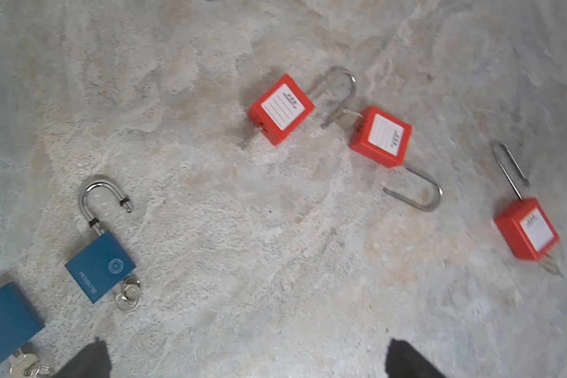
### Which way should the camera turn, right or left, for the blue padlock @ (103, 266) to leave the frame before whatever is at the centre of the current view does?
right

### If you scanned the image starting at its left edge, which would you reach last, the blue padlock or the red lock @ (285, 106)?
the red lock

### Working up from the photo's lower edge, would the red lock be met sooner than the blue padlock?
no

